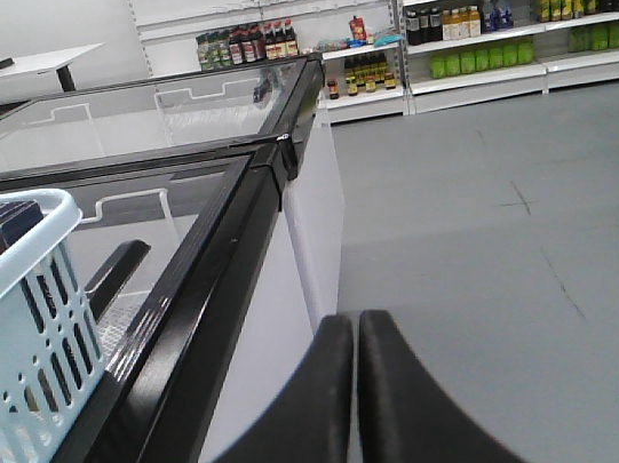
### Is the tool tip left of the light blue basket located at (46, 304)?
nope

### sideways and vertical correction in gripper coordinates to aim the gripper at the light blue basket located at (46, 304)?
The gripper should go 20.5cm left and 13.1cm down.

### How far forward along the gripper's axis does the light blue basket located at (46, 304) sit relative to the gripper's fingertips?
24.0cm more.

